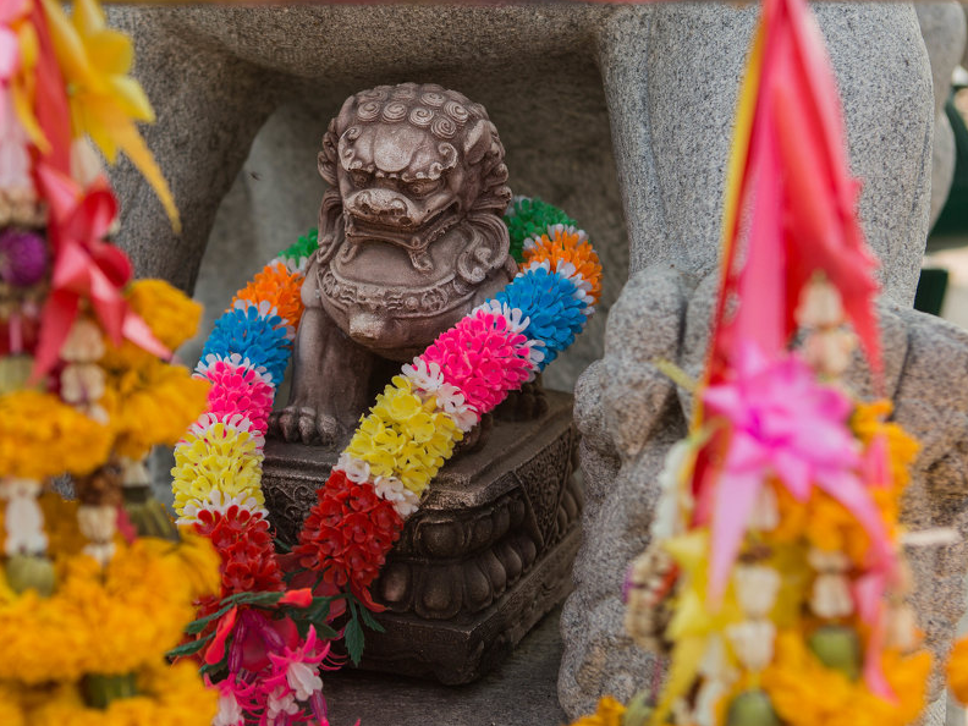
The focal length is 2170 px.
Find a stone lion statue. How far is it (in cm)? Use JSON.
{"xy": [396, 245], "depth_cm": 95.1}
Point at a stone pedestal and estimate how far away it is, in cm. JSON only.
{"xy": [463, 544], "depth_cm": 92.7}
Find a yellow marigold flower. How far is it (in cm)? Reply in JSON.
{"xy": [88, 612], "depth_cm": 63.0}
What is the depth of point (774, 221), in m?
0.595
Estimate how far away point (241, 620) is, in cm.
85.4
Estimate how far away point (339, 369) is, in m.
0.987
